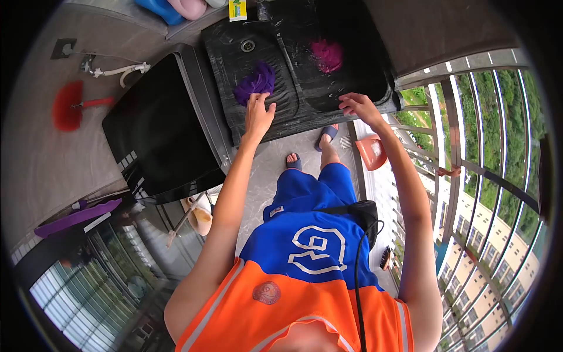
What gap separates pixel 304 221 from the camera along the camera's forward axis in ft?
1.430

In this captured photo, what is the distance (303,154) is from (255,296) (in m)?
1.312

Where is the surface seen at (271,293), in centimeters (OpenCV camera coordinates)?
(-0.5, 15.2, 20.7)

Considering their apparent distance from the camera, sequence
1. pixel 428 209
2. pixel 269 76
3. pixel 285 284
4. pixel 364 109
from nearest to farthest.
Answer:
pixel 285 284
pixel 428 209
pixel 364 109
pixel 269 76

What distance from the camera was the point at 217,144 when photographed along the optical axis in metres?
0.579

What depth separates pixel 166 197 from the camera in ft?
3.177

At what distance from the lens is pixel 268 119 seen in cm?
44.9

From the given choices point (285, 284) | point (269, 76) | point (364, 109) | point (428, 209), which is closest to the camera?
point (285, 284)

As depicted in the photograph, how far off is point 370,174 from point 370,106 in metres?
1.094

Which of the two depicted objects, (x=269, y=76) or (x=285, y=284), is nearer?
(x=285, y=284)

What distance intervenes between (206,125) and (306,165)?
102.4 centimetres

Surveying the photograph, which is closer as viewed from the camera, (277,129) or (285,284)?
(285,284)

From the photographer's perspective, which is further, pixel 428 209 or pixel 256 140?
pixel 256 140

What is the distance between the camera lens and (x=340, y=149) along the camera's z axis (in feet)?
4.511

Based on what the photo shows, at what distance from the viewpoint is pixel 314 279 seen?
242mm

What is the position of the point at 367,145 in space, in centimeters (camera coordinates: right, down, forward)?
(68.9, -25.2, 122.2)

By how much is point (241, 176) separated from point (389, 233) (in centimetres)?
165.2

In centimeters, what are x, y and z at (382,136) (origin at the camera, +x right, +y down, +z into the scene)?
(24.5, -9.7, 35.5)

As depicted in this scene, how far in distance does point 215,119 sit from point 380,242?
5.716ft

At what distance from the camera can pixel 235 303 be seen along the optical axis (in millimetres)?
183

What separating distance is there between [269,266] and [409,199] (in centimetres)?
30.9

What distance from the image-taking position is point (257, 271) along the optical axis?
243 millimetres

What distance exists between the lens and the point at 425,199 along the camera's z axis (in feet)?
0.937
